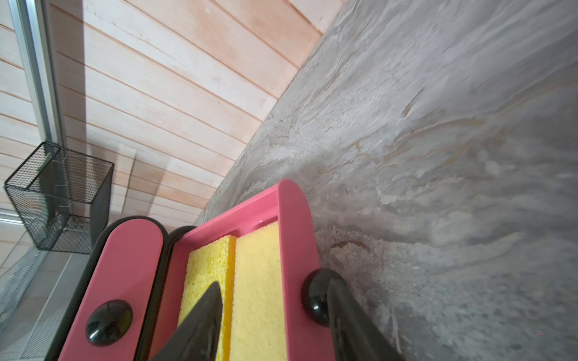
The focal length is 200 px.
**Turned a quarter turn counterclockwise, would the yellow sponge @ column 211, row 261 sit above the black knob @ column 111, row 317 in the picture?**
Yes.

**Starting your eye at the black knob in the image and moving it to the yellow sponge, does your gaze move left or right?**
Right.

